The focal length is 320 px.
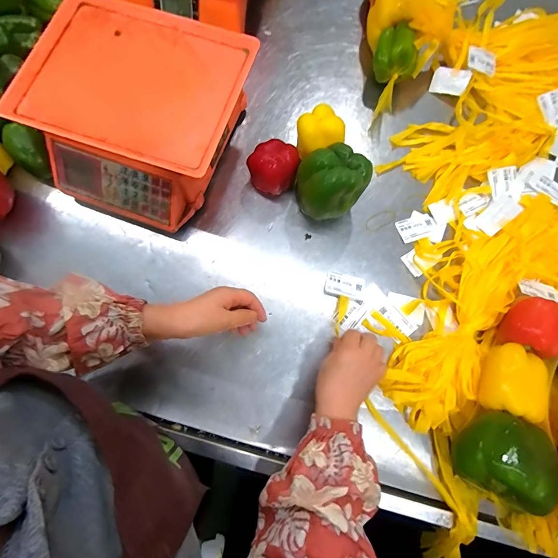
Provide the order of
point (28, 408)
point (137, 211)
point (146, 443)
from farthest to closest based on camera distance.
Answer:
point (137, 211), point (146, 443), point (28, 408)

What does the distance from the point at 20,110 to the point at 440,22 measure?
648mm

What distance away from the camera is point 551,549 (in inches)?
16.05

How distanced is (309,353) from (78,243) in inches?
16.24

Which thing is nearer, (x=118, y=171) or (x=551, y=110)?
(x=118, y=171)

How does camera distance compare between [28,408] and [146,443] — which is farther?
[146,443]

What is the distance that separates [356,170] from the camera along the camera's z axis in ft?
1.45

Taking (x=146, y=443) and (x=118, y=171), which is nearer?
(x=146, y=443)

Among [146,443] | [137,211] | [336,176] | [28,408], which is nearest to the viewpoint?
[28,408]

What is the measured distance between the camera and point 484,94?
0.58 meters

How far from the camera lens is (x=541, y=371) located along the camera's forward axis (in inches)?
16.58

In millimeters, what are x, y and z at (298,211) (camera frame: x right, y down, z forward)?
(33, -115, 543)

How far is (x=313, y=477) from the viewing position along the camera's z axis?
1.177 ft

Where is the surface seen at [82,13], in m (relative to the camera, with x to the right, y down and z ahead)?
(-0.290, -0.392, 0.472)

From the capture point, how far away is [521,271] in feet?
1.58

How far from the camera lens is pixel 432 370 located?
0.45 metres

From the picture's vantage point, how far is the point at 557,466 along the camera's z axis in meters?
0.38

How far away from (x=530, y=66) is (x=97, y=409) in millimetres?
829

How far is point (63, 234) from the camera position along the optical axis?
1.719ft

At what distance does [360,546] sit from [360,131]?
1.966 ft

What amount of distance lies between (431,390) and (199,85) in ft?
1.77

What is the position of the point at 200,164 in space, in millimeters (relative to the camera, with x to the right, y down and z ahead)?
(-104, -151, 423)

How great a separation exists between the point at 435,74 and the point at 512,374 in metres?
0.53
